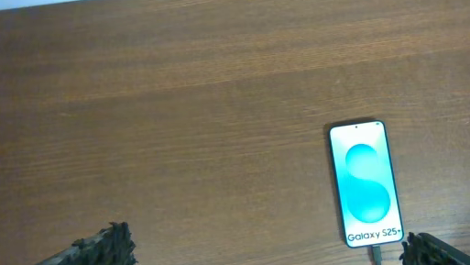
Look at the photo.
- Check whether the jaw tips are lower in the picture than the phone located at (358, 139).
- Yes
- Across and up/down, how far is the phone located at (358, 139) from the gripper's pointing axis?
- 11.2 cm right; 10.0 cm down
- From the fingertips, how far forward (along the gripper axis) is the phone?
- Around 28.5 cm
